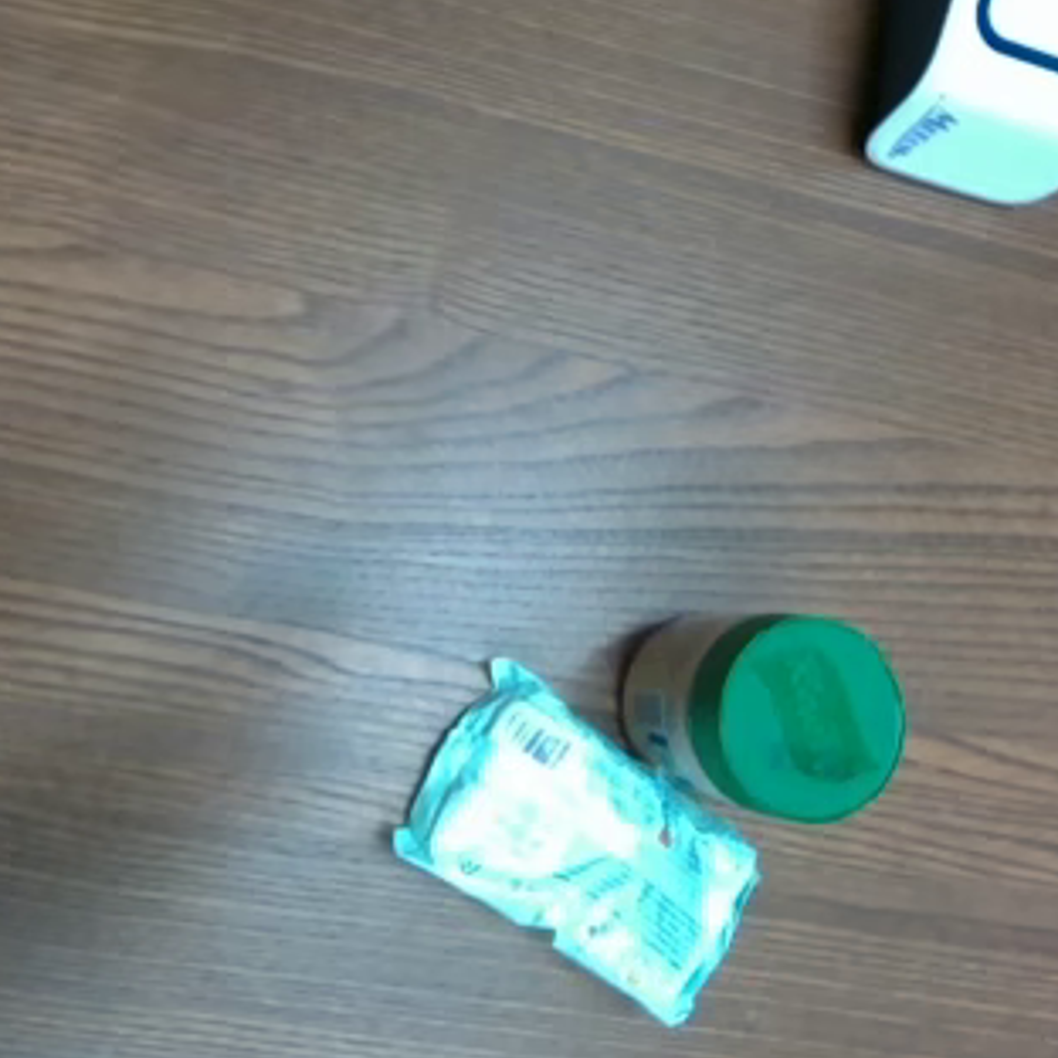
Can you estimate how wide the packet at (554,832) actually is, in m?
0.067 meters
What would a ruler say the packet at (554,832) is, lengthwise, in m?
0.120 meters
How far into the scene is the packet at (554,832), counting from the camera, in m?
0.384 meters
